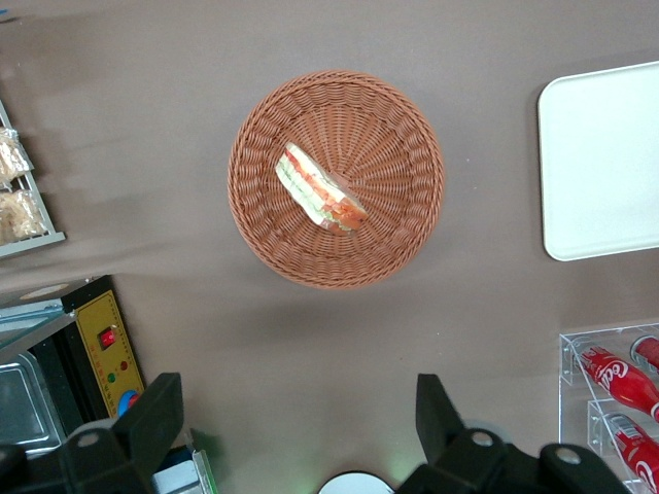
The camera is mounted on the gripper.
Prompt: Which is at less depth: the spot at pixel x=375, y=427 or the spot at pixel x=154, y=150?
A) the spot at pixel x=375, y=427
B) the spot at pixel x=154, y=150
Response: B

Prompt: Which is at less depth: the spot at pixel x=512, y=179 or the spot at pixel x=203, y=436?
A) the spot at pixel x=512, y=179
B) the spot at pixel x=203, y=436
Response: A

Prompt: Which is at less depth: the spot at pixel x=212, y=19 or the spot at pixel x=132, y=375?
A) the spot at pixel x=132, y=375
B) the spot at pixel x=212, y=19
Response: B

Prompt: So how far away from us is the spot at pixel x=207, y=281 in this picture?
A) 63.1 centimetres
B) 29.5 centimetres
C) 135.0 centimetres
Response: A

